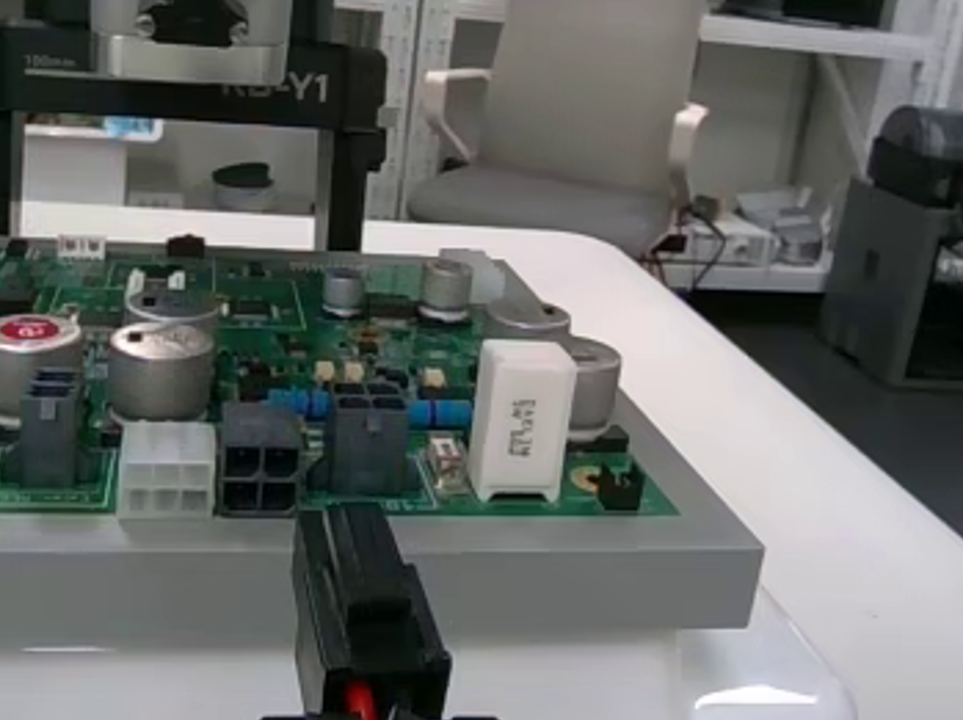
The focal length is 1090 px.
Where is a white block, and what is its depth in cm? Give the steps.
Position in the image: (520, 428)
Edges: (513, 493), (531, 342)
Size in the image = sqrt((531 - 513)^2 + (493 - 342)^2) = 152 px
Physical size ≈ 2.5 cm
Depth = focal length * physical size / size in the image = 1090 * 2.5 / 152 = 17.9 cm
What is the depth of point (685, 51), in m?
2.052
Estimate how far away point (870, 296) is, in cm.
287.9
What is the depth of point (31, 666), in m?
0.163
